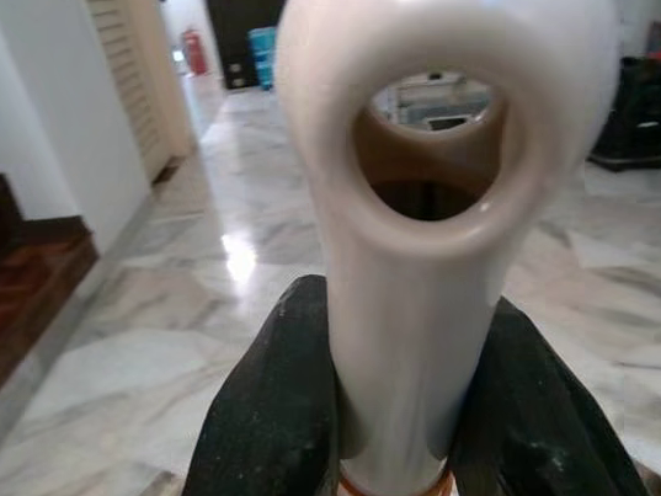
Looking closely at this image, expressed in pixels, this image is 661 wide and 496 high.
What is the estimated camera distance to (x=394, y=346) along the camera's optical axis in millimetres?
61

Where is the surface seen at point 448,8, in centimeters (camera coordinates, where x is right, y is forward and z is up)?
(1.3, 5.5, 2.6)

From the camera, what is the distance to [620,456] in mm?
64

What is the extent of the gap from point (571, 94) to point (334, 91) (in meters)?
0.03

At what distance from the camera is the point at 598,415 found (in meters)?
0.07

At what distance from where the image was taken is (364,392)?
6.7cm

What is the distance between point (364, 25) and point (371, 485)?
0.07m

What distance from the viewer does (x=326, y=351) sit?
0.07 meters

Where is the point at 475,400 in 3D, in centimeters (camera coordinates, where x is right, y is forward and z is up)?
(2.0, 6.9, -2.1)

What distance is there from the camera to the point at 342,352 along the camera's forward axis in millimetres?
65

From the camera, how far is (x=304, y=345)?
0.07 meters

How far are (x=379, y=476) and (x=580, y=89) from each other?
6.4 centimetres

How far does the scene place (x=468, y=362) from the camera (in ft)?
0.22

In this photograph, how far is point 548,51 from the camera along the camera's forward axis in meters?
0.06

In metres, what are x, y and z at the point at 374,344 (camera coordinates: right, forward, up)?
(0.006, 0.062, -0.012)
